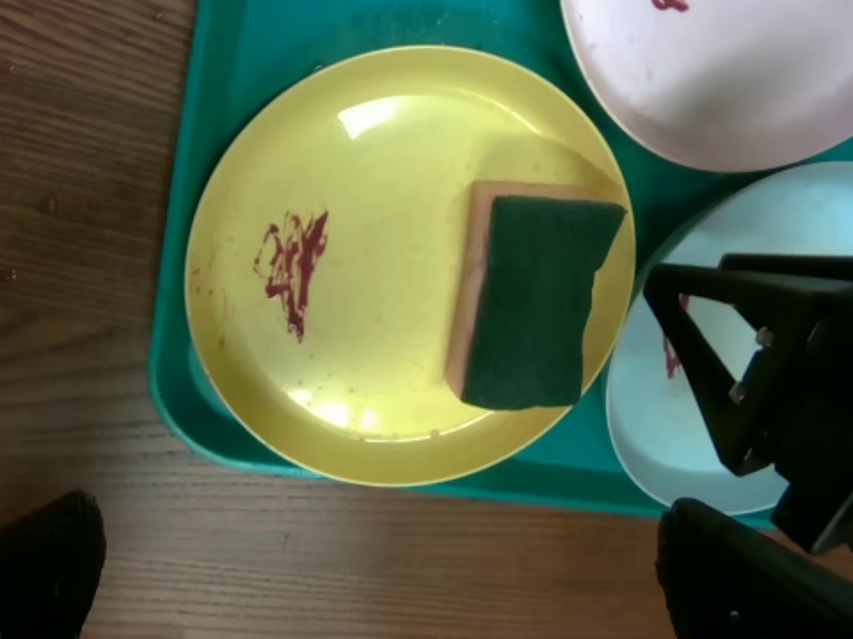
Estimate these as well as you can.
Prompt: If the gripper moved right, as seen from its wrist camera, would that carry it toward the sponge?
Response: yes

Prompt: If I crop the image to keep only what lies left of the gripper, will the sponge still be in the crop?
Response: no

